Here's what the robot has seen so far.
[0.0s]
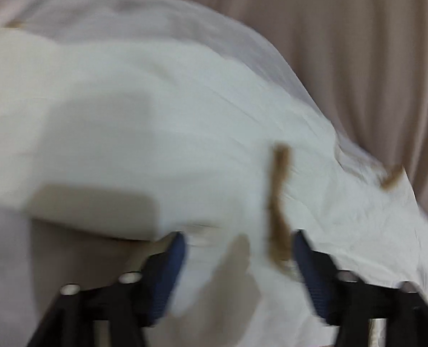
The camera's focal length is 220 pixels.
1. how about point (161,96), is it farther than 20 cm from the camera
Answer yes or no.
no
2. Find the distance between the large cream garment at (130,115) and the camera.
14.7 cm
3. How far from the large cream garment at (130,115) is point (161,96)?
2.9 cm
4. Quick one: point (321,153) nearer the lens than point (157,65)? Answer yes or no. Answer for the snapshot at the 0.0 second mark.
no
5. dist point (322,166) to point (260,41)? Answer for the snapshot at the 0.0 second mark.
21.4 cm
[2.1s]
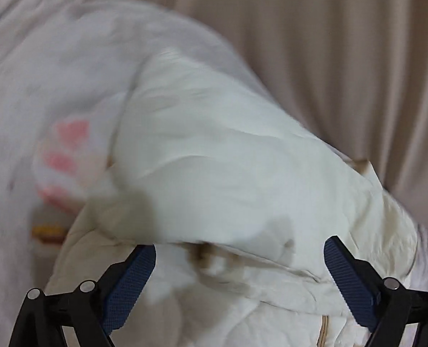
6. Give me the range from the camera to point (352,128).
35.1 cm
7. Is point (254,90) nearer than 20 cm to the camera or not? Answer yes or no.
no
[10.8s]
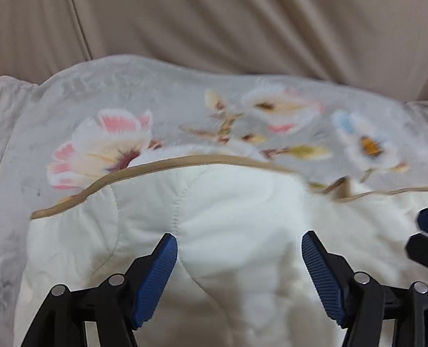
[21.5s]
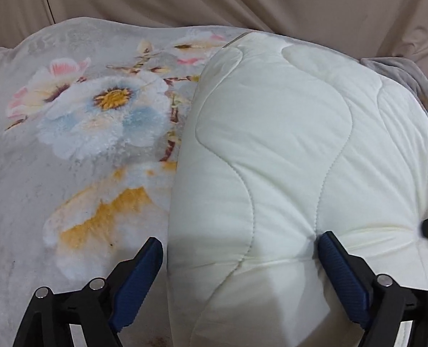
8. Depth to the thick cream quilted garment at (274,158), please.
11.3 cm
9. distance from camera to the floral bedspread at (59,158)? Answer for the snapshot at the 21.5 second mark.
23.4 cm
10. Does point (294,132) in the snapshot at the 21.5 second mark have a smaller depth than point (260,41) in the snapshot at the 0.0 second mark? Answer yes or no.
yes
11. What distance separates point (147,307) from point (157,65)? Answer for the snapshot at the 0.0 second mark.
17.4 cm
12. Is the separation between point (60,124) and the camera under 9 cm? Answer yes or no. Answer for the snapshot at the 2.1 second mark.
no
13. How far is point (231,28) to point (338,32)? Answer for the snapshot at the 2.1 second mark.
16.3 cm
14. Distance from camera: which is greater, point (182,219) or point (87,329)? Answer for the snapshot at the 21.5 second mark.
point (182,219)
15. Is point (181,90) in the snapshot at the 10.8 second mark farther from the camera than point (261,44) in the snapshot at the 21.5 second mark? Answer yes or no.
yes
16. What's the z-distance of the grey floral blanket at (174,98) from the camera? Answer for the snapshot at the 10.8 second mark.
42.9 cm
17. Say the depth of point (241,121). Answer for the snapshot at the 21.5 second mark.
12.4 cm
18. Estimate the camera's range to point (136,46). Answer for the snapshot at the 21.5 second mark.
43.8 cm
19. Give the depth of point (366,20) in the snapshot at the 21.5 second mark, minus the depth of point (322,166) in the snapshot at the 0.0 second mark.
15.8 cm
